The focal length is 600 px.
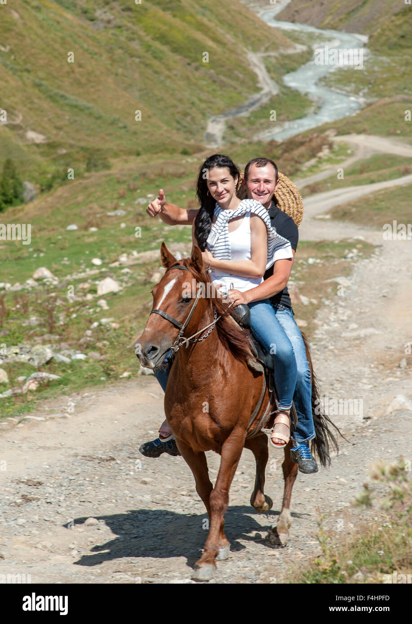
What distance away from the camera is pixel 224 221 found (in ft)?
16.7

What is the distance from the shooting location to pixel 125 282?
16672mm

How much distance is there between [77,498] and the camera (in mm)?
7059

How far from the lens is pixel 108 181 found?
3050 cm

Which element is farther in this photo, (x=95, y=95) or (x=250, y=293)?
(x=95, y=95)

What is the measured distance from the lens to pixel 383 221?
21828mm

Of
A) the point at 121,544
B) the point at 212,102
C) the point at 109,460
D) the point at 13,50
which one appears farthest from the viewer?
the point at 212,102

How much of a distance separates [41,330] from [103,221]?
39.0ft

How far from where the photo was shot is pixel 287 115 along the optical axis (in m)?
64.5

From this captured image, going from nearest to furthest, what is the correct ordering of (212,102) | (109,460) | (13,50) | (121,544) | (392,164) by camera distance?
(121,544)
(109,460)
(392,164)
(13,50)
(212,102)

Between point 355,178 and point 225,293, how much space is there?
26.7 meters

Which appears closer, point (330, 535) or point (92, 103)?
point (330, 535)

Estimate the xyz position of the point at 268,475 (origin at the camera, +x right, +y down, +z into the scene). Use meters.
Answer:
(0.83, 2.20, 8.02)

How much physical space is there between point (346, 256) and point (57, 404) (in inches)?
432

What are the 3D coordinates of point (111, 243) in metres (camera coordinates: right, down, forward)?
(-3.38, -2.47, 21.34)

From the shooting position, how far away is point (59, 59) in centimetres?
6656

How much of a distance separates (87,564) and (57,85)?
64.8 metres

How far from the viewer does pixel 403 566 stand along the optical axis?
441 cm

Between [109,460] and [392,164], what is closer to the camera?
[109,460]

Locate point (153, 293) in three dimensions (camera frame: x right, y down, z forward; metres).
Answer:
(-0.40, -0.14, 4.58)

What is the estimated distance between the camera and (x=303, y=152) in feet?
117

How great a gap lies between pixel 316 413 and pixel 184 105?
2726 inches

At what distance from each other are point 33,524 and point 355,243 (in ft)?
50.0
